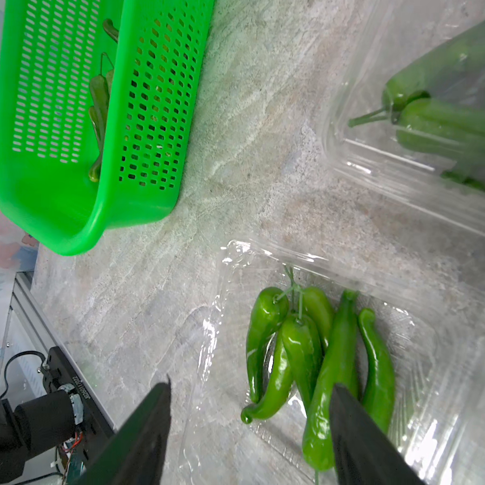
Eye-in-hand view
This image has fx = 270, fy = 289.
Operator: From fingertips to the open box at pixel [421, 336], what's the distance? Tell me briefly.
Robot: Something like 12.4 cm.
